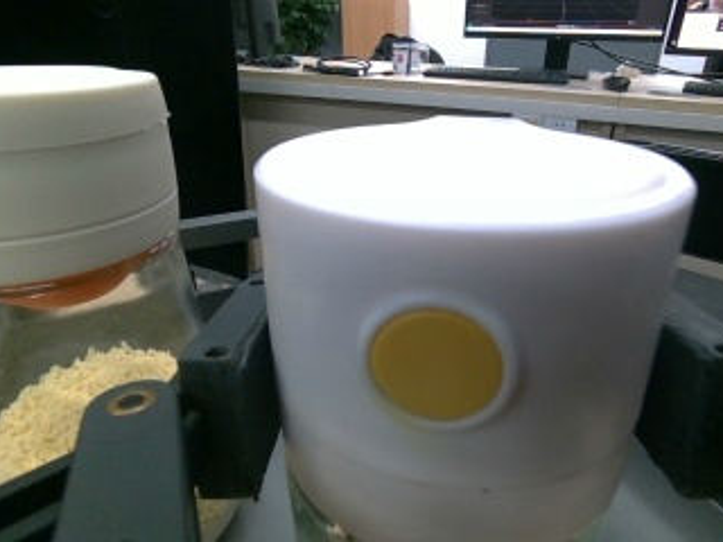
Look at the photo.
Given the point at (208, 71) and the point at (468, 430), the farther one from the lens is the point at (208, 71).
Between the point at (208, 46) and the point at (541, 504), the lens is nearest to the point at (541, 504).
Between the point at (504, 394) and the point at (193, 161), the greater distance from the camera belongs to the point at (193, 161).
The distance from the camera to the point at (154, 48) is 1.4 meters.
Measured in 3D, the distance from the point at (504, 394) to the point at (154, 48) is 1.6 meters.
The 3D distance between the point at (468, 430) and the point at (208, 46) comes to 1.5 meters.
